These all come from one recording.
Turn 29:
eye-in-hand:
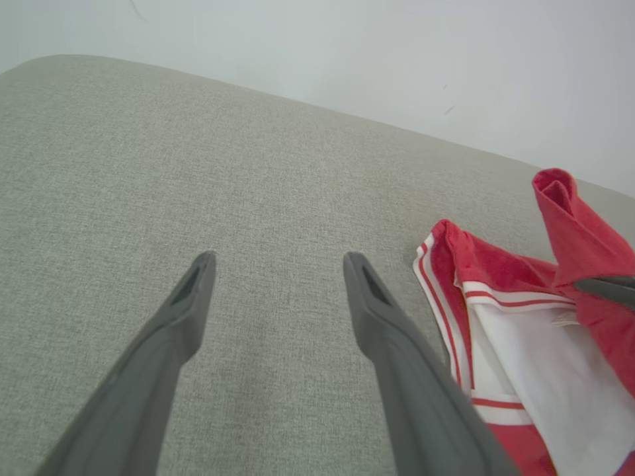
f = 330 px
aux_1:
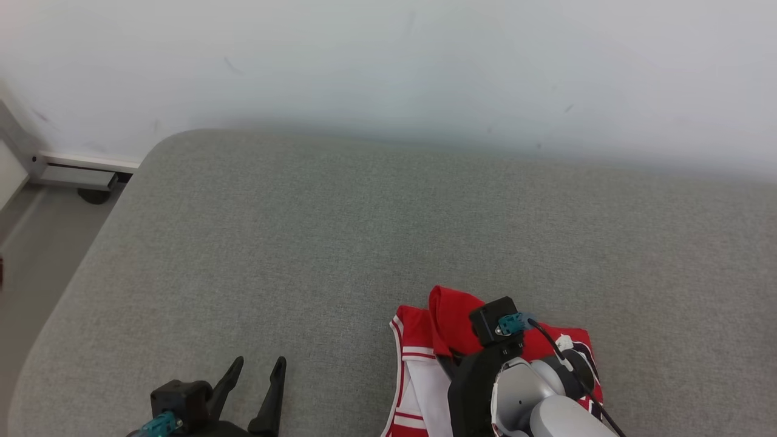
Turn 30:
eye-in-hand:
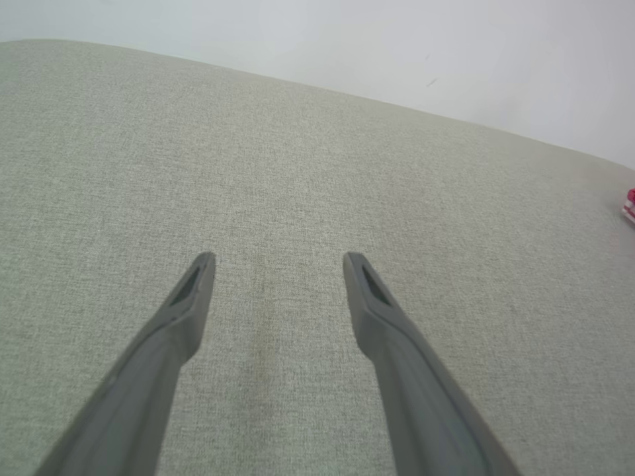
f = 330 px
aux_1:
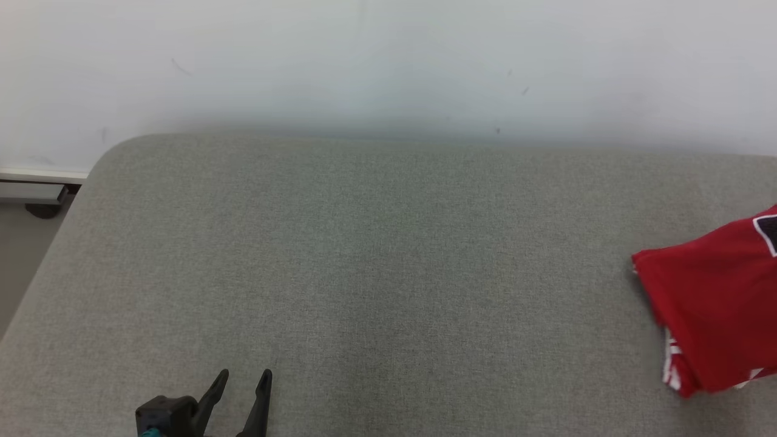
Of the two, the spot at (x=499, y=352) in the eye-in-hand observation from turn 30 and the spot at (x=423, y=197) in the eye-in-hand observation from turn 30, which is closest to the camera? The spot at (x=499, y=352) in the eye-in-hand observation from turn 30.
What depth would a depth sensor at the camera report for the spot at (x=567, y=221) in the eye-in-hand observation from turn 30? 33.0 cm.
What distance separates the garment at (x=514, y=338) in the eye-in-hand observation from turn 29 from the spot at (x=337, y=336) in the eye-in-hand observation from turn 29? 10.9 cm.
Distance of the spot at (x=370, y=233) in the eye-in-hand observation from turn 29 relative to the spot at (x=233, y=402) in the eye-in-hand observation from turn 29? 15.4 cm.
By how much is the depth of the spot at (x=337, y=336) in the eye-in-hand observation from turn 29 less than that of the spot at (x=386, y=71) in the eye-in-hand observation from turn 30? 38.1 cm.
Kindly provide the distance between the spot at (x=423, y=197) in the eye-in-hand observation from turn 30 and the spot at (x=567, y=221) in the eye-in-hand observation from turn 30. 16.1 cm.
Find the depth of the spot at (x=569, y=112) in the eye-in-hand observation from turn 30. 68.5 cm.
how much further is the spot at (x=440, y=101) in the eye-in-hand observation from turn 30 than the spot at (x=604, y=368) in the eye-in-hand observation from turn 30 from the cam 40.1 cm.
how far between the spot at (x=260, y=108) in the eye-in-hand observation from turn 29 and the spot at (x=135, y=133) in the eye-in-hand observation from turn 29 14.9 cm.
